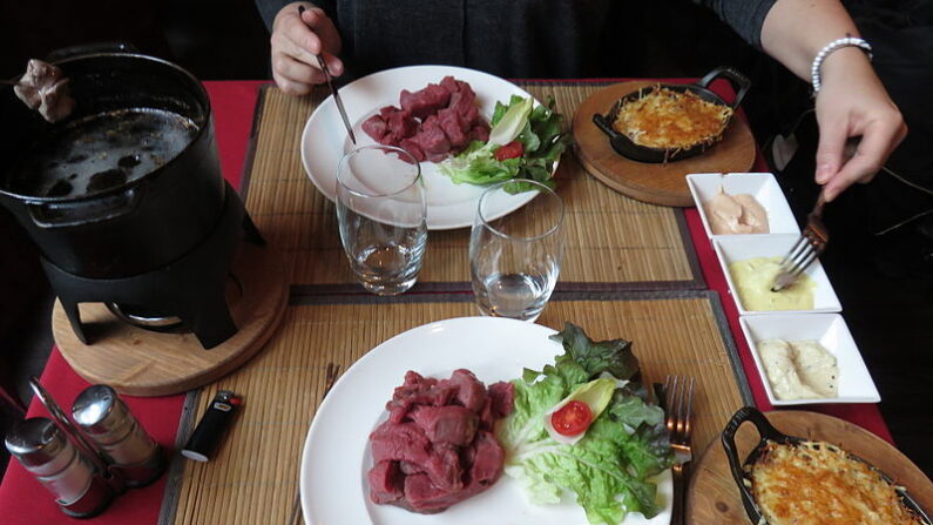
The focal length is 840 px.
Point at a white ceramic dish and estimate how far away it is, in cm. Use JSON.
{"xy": [386, 94], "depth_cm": 93.6}
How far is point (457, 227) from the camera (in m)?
0.797
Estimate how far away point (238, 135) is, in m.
0.903
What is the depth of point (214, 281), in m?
0.668
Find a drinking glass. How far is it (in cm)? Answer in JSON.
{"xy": [382, 216], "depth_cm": 75.6}
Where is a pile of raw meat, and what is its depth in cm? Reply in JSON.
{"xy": [438, 442], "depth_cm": 61.8}
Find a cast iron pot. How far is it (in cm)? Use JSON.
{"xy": [693, 88], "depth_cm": 91.8}
